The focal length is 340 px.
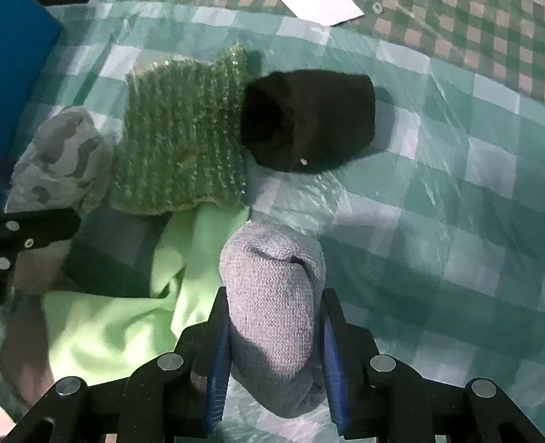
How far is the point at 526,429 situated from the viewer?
4.8 centimetres

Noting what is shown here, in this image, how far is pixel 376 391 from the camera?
73 mm

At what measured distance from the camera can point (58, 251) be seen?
0.17m

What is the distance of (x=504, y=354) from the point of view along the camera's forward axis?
15.5cm

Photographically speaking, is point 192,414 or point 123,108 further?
point 123,108

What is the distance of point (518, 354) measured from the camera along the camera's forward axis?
0.503 feet

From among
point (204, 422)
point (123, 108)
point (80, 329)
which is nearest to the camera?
point (204, 422)

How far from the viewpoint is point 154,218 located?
20.3cm

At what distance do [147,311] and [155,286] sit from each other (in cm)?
2.1

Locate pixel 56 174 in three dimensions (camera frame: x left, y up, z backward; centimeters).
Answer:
(10.8, 2.3, -14.5)

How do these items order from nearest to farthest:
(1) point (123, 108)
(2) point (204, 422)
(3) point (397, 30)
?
(2) point (204, 422), (1) point (123, 108), (3) point (397, 30)

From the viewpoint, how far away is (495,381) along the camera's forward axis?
6.06 inches

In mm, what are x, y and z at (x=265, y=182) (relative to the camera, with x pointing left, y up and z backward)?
(4, 22, -194)

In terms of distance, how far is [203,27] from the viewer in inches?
8.54

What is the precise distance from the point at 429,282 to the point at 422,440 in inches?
5.21

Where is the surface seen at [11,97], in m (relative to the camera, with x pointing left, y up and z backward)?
(0.235, 0.109, -0.224)

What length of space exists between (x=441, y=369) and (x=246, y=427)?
0.387 feet

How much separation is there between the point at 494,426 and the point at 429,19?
2.275 ft

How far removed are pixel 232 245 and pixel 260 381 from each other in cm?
4.4

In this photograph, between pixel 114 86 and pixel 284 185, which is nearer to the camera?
pixel 284 185

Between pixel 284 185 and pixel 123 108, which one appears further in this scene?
pixel 123 108

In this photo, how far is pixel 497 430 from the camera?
5.1 centimetres

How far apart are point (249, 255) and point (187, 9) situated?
8.70 inches
